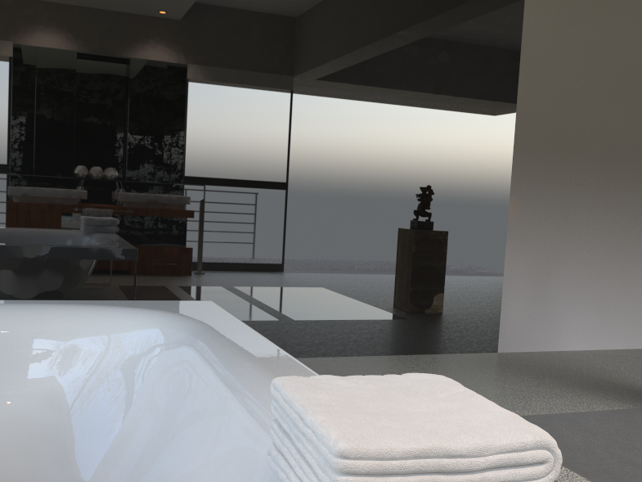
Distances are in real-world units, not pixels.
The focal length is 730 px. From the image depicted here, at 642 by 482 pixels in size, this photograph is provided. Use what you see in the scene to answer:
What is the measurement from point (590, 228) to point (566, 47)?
3.83ft

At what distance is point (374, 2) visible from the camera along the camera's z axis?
4104 mm

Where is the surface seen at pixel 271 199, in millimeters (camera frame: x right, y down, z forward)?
(-268, -228, 3972)

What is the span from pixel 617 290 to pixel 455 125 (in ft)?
5.44

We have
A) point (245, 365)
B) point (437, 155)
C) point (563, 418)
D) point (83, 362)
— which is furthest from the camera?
point (437, 155)

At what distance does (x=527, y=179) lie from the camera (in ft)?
15.0

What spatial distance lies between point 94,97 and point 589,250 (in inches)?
126

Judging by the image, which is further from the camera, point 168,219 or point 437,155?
point 437,155

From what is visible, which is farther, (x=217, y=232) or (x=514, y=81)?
(x=514, y=81)

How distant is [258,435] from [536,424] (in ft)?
6.59

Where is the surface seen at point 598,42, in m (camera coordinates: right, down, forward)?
(1.77, -1.26, 4.67)

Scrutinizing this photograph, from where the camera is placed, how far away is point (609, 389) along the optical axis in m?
3.77

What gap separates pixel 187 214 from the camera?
3815mm

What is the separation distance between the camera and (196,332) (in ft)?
7.05

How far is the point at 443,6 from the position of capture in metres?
4.26

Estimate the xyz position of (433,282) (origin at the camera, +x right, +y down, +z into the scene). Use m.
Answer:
(0.68, 0.25, 4.37)

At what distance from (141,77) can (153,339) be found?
1.84 meters

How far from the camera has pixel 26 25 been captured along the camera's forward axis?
11.4 feet

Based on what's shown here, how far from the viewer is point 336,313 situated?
4.16 meters

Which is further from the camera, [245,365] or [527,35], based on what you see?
[527,35]

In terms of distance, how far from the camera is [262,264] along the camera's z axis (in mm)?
3981

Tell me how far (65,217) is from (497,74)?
2.63 m

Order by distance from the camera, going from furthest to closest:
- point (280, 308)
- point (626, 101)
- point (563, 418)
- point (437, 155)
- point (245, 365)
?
point (626, 101) > point (437, 155) > point (280, 308) > point (563, 418) > point (245, 365)
